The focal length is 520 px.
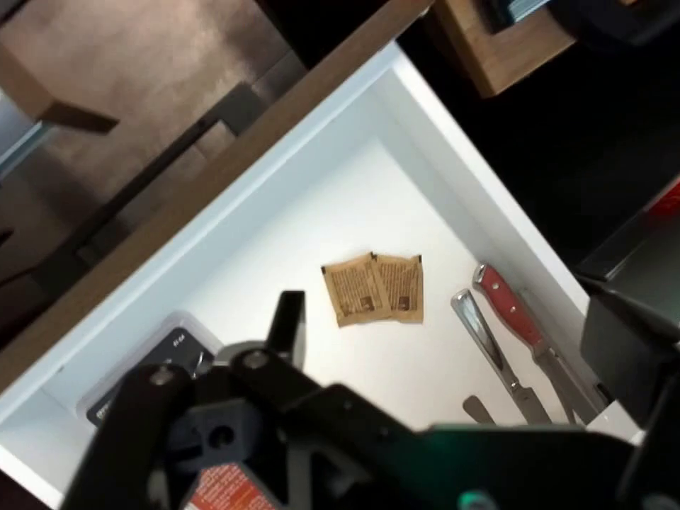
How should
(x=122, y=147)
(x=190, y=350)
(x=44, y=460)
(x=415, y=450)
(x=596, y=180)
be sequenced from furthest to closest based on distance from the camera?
(x=122, y=147)
(x=596, y=180)
(x=190, y=350)
(x=44, y=460)
(x=415, y=450)

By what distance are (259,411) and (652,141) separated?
710 millimetres

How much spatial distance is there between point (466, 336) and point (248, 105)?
11.08 inches

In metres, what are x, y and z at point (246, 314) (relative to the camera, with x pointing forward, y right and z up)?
(0.456, -0.081, -0.052)

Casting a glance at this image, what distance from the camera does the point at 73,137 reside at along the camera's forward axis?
1086 millimetres

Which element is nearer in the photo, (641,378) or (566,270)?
(641,378)

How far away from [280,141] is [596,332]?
241 millimetres

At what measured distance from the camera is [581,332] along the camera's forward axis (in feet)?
1.428

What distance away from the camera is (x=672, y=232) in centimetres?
48.7

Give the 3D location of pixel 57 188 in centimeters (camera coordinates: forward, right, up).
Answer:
(109.6, -59.0, 14.0)

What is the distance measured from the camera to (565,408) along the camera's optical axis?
487mm

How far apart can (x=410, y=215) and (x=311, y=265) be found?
98mm

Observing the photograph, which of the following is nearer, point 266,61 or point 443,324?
point 443,324

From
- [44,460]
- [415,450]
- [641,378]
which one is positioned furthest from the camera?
[44,460]

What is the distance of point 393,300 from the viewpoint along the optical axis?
46.6 centimetres

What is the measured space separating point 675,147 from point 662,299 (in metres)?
0.281

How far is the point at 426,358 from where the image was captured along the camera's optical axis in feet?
1.588

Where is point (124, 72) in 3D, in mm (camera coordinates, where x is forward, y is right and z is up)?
(1081, -445, 377)

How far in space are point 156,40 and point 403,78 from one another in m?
0.891

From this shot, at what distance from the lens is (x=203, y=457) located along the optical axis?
113 millimetres

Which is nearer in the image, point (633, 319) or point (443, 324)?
point (633, 319)

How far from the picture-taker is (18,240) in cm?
80.1

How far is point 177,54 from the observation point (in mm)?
1088
